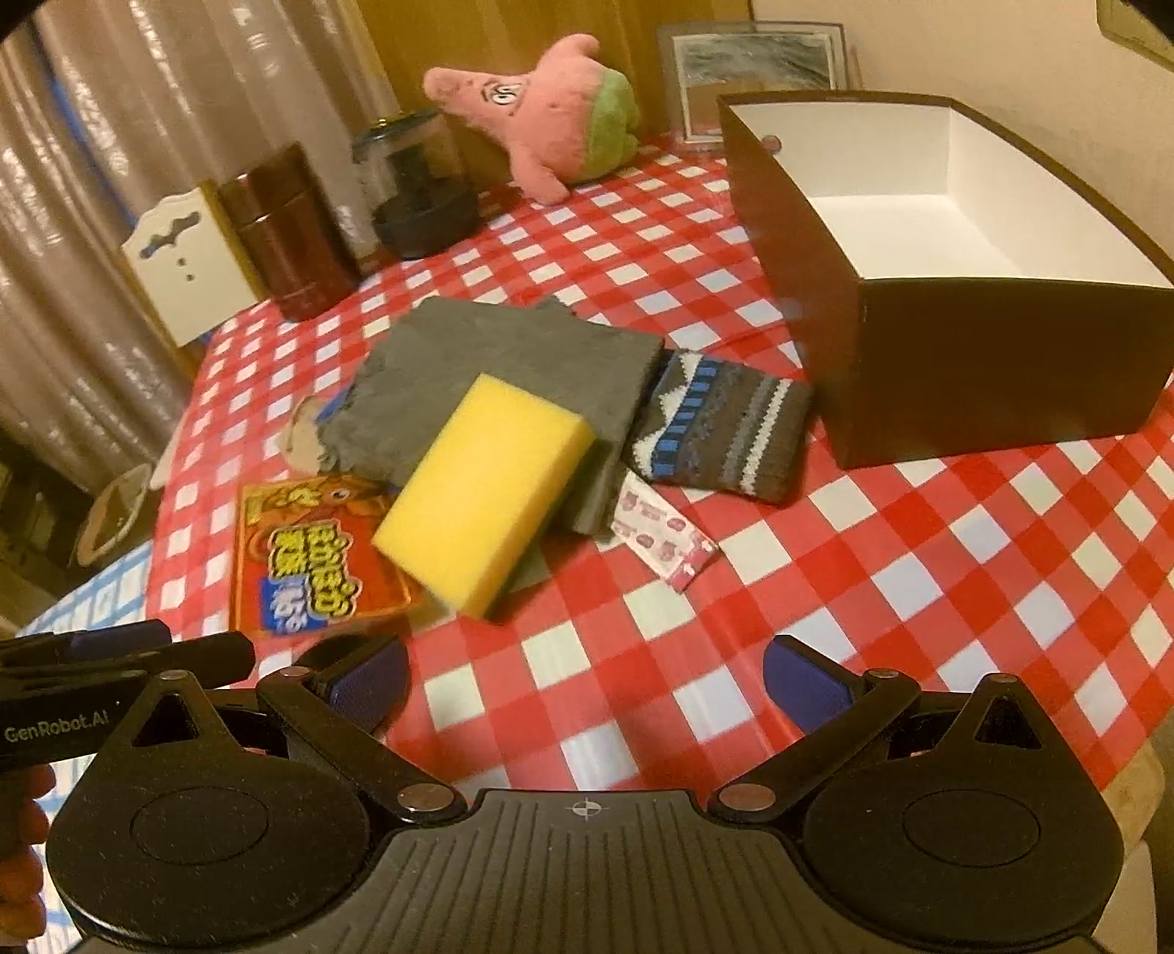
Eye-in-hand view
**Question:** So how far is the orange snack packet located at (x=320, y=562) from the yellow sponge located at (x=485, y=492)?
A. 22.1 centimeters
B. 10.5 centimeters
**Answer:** B

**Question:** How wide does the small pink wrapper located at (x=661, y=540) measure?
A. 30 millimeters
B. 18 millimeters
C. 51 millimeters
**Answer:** A

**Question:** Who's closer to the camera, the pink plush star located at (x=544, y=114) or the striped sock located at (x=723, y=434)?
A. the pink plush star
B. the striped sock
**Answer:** B

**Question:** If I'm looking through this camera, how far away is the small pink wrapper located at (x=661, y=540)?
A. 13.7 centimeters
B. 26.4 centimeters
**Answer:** B

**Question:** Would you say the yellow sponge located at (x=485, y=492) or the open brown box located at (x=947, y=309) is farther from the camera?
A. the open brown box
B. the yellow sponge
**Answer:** B

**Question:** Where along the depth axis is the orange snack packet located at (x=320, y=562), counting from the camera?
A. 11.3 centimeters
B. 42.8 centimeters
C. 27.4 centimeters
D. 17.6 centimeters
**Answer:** C

